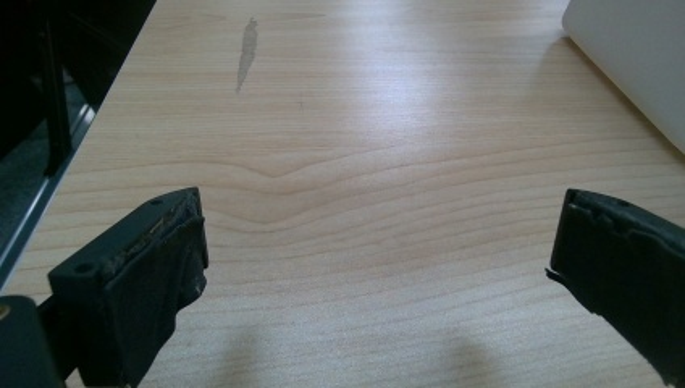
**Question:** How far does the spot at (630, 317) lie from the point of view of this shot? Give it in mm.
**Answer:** 71

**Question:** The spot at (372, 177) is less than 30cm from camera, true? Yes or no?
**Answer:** Yes.

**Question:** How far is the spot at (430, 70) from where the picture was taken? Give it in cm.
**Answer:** 22.0

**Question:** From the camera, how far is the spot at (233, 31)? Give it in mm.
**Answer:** 243

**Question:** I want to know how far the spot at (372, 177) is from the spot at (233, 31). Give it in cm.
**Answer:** 16.2

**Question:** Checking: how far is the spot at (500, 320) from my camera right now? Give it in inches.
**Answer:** 4.6

